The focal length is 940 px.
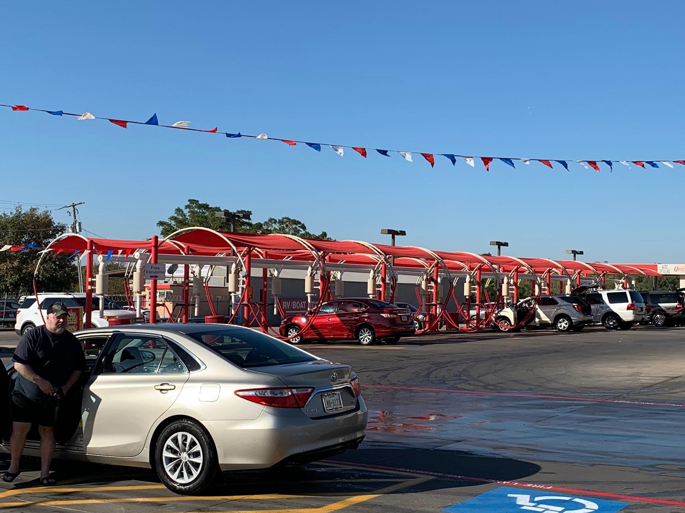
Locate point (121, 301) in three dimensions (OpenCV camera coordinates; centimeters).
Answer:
(-1162, 235, 4962)

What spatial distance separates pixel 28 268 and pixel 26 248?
1078 inches

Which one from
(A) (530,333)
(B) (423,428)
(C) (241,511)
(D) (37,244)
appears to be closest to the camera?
(C) (241,511)

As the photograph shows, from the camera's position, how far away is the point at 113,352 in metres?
8.46

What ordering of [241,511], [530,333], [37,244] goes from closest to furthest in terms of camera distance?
[241,511] < [530,333] < [37,244]

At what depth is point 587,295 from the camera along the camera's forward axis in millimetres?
41858

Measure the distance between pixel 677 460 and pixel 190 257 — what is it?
79.6ft

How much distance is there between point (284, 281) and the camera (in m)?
49.2

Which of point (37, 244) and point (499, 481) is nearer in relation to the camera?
point (499, 481)

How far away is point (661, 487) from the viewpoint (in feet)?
26.5

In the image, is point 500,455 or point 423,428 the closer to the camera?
point 500,455

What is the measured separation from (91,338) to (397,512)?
347cm

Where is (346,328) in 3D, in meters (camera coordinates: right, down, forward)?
(0.12, 2.25, 29.03)

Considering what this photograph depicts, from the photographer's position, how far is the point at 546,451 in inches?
391

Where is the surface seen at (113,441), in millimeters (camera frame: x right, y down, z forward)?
(-1971, 1593, 8115)

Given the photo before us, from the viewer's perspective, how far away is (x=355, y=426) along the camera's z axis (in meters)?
8.14

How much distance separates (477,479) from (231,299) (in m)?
23.9

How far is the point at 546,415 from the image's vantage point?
13.0 m

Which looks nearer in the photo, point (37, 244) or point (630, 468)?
point (630, 468)

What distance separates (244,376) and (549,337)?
27547 mm

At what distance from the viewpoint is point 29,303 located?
33.1 m

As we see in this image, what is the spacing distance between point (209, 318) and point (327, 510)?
70.1ft

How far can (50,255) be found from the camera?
6293 centimetres
